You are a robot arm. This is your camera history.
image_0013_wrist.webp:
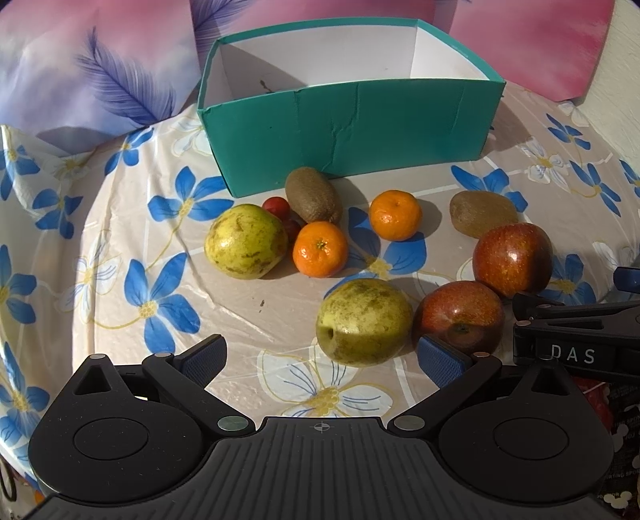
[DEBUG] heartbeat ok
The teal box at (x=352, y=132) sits 23.7 centimeters from the camera.
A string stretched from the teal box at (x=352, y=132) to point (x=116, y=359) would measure 29.2 centimeters.
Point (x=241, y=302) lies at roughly 23.8 centimeters from the camera.
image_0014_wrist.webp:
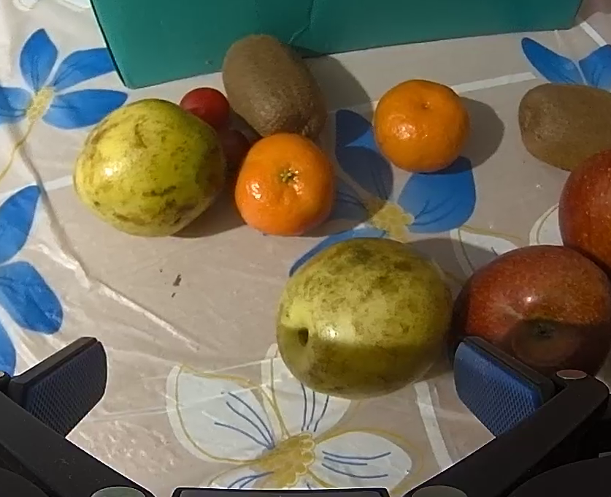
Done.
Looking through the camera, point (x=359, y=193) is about 25.6 centimeters away.
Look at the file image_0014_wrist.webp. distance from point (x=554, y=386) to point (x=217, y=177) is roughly 15.8 centimeters
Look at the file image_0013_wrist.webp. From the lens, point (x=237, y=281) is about 24.6 centimeters away.
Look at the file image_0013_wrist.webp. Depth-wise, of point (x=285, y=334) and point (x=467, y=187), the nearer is point (x=285, y=334).
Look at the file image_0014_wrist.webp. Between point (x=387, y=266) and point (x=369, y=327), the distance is 2.3 centimeters.
